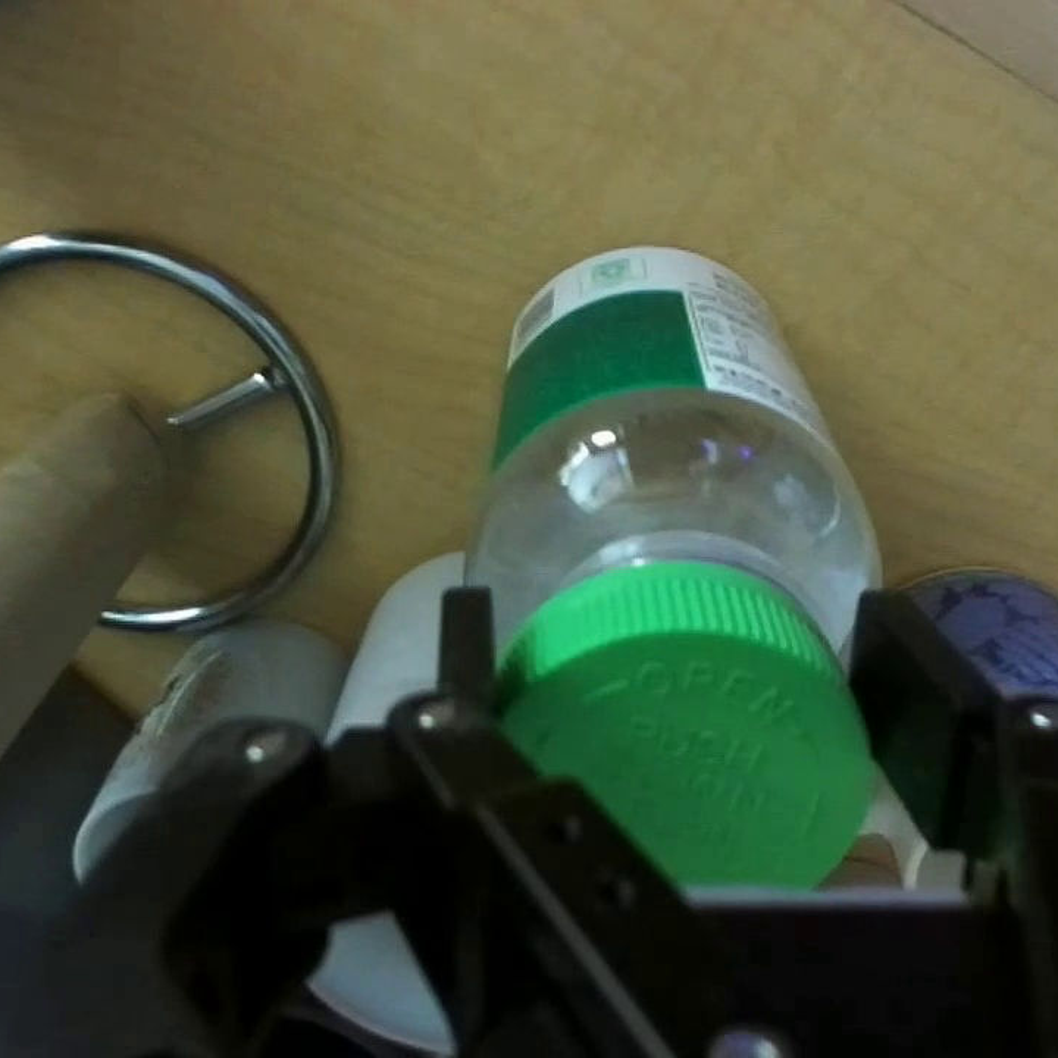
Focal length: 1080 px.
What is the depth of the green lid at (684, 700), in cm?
15.8
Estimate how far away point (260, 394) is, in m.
0.31
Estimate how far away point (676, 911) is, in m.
0.08
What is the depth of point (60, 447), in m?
0.28
